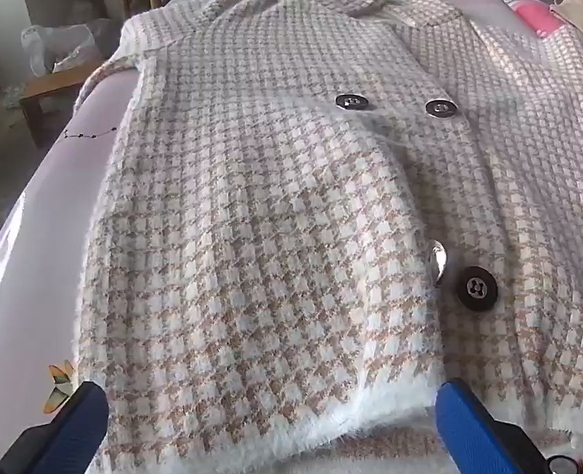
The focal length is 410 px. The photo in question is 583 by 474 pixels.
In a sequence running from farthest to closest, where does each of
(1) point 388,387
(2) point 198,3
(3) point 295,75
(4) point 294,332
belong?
(2) point 198,3 → (3) point 295,75 → (4) point 294,332 → (1) point 388,387

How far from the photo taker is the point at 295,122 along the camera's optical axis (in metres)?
0.235

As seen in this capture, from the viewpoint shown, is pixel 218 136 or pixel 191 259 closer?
pixel 191 259

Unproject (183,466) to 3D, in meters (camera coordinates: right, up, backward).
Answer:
(-0.048, -0.102, -0.158)

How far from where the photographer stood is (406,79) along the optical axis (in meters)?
0.296

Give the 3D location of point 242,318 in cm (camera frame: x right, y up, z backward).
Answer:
(-2.0, -3.4, -16.6)

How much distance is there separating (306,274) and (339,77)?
0.188 meters

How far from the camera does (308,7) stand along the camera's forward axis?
0.399 metres

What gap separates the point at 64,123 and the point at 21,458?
4.320 feet

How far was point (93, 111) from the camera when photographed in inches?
13.47

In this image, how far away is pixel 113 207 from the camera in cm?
20.3

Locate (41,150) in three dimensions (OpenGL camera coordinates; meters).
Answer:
(-0.749, 0.278, -1.059)

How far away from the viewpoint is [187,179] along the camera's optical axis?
8.64 inches

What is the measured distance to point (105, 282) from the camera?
181 mm

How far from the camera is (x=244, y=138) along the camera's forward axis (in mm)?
233

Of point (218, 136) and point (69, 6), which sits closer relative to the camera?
point (218, 136)

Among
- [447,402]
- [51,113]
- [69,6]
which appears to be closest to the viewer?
[447,402]

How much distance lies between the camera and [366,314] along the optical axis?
157 mm

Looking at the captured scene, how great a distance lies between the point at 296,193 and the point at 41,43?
62.62 inches

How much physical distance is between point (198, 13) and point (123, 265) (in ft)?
1.187

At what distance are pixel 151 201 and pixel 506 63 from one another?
1.293 feet

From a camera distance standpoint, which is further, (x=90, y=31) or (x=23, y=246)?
(x=90, y=31)

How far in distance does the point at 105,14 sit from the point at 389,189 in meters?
1.891
